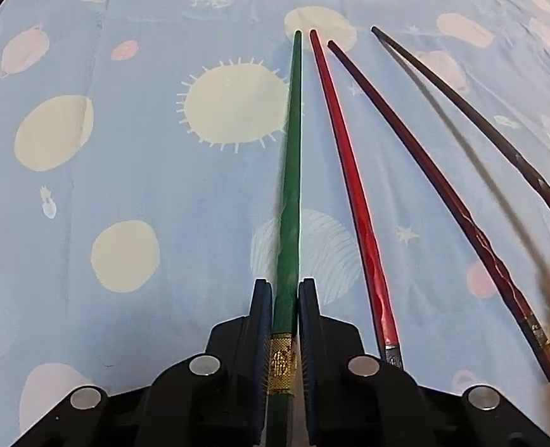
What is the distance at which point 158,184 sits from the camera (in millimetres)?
181

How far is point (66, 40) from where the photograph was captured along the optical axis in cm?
22.6

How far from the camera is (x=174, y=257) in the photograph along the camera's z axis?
0.166 metres

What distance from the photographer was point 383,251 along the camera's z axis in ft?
0.564

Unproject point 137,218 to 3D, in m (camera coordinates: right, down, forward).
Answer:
(-0.064, -0.002, 0.173)

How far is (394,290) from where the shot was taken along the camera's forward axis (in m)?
0.164

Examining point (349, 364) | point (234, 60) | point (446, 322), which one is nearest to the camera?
point (349, 364)

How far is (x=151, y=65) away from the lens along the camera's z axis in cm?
21.6

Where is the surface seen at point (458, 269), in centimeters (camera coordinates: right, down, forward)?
(8.6, 2.3, 16.9)

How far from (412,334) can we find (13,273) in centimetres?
18.5

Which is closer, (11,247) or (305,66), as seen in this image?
(11,247)

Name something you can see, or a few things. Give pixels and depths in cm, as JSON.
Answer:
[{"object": "green chopstick", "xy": [291, 132], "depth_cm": 19.8}]

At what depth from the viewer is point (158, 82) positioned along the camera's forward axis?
0.210 m

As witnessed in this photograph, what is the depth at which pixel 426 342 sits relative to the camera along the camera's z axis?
15.4 cm

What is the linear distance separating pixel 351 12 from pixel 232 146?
151 mm

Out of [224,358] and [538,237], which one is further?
[538,237]

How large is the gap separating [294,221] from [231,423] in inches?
4.44

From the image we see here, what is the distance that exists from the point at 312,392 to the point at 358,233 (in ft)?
0.343
